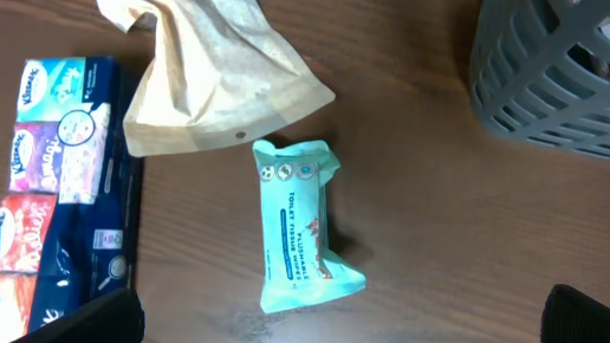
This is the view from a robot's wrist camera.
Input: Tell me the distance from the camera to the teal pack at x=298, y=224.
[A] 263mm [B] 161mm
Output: A
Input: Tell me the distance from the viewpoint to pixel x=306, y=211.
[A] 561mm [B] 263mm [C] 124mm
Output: B
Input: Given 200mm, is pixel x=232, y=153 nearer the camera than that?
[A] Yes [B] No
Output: B
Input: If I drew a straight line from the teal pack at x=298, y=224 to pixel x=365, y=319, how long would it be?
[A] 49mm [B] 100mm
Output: B
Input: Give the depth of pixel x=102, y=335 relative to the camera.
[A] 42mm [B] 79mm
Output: B
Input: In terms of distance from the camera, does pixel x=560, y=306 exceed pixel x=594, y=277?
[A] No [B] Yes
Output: A
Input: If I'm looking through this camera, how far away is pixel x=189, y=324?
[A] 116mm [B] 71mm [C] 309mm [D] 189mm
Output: C
